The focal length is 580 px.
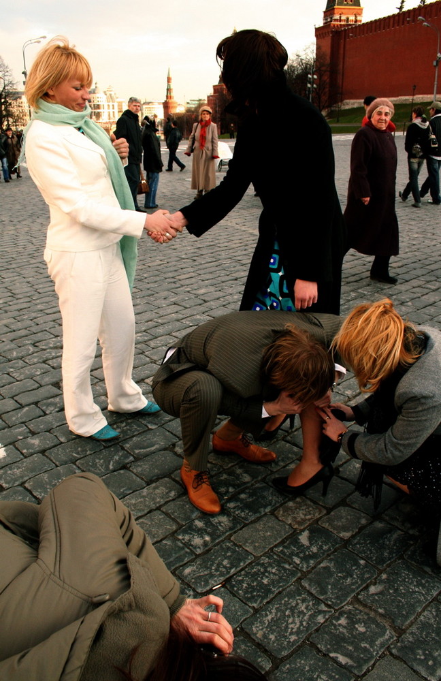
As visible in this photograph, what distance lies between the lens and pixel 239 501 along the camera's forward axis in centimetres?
286

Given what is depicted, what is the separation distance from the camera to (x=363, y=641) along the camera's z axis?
2.08 metres

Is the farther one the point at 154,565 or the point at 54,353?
the point at 54,353

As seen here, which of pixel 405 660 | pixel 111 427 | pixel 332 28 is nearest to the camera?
pixel 405 660

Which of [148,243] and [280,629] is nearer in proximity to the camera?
[280,629]

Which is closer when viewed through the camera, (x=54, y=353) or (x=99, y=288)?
(x=99, y=288)

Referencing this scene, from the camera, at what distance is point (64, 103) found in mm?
2869

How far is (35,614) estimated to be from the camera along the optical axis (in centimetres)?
117

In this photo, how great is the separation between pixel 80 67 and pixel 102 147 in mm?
401

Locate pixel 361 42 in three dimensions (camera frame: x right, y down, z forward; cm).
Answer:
(1487, -3135, 6134)

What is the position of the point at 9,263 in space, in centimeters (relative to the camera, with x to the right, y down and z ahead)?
(-280, -102, 776)

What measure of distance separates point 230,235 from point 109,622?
8.44 metres

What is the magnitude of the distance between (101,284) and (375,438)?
164cm

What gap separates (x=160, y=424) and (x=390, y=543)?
1578mm

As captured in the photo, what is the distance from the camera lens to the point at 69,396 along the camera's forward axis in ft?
10.8

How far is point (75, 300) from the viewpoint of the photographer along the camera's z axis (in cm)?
310

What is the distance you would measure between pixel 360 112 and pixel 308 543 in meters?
62.7

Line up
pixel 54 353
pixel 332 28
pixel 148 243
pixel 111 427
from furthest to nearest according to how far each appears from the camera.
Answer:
pixel 332 28
pixel 148 243
pixel 54 353
pixel 111 427

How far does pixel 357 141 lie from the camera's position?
6.20m

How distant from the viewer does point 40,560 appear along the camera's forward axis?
1263 mm

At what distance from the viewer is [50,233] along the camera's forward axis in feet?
10.1

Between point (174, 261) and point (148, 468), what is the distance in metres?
4.94

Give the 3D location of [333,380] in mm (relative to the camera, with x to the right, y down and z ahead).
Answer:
(491, 173, 2525)
